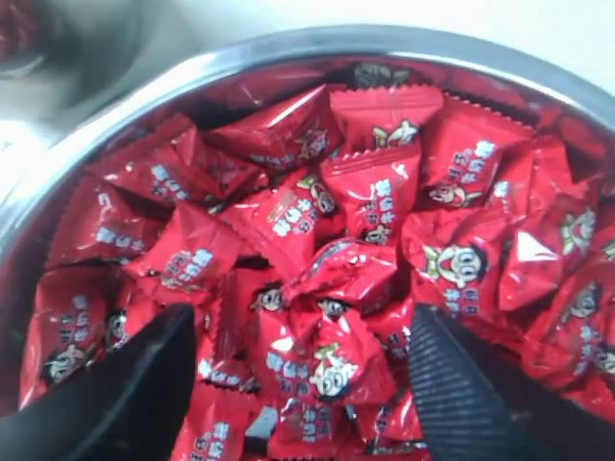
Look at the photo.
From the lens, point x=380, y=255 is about 133 millimeters away.
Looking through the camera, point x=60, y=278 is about 136 millimeters away.
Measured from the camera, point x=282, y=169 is 145 millimeters away.
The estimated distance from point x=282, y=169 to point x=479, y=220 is 58 millimeters.
